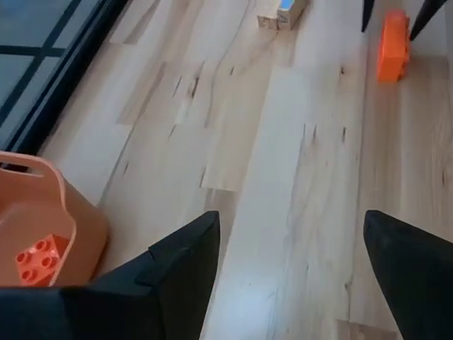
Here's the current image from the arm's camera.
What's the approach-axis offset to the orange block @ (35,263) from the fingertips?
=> 10 centimetres
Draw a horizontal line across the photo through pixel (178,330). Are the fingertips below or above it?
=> Above
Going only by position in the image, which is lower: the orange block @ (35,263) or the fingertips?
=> The orange block @ (35,263)
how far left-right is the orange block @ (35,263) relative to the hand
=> Left: 19 centimetres
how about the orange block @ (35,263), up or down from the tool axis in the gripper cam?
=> Down
